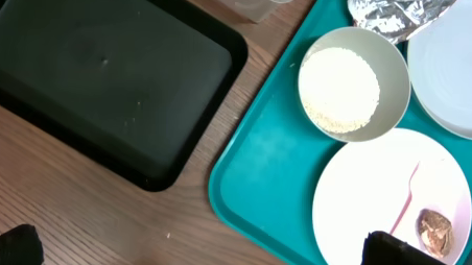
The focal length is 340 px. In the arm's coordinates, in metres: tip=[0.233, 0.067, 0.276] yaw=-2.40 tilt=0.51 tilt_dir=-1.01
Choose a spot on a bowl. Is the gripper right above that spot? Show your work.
Bowl: at (353, 39)
Spot straight below the gripper: (176, 165)
Offset right in the picture ≈ 0.186 m
Offset up in the picture ≈ 0.138 m
Picture right, in the arm's axes = (cos(yaw), sin(yaw)) = (cos(-2.40), sin(-2.40)) = (-0.737, -0.675)
Picture up, in the arm's axes = (-sin(yaw), cos(yaw)) = (0.675, -0.737)
Move = offset right · picture right + offset up · picture up = 0.186 · (-0.737, -0.675) + 0.138 · (0.675, -0.737) = (-0.044, -0.227) m
Target = tip + move = (0.233, 0.067) + (-0.044, -0.227) = (0.189, -0.160) m
Length of the move = √((-0.044)² + (-0.227)²) = 0.231 m
Lined up (within 0.02 m)? 0.231 ≥ 0.02, so no
